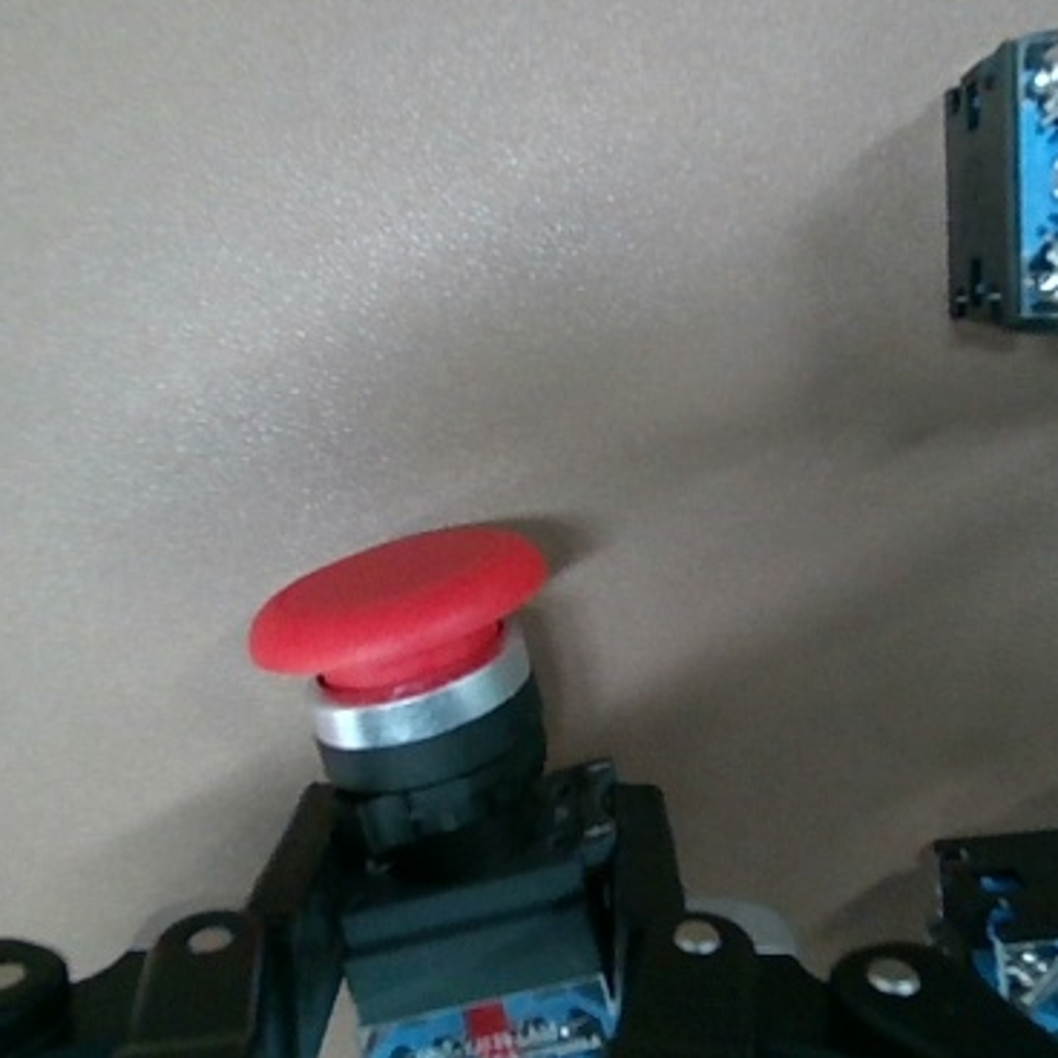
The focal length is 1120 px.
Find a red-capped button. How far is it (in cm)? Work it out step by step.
Pixel: (398, 619)
Endpoints: (258, 666), (545, 571)
Span in the image = √((545 - 258)² + (666 - 571)²) = 302 px
True span ≈ 3.9 cm
Distance from the camera = focal length · true span / span in the image = 1120 · 3.9 / 302 = 14.5 cm
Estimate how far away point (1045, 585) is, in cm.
16.0
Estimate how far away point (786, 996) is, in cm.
11.5
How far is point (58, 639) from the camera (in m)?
0.165
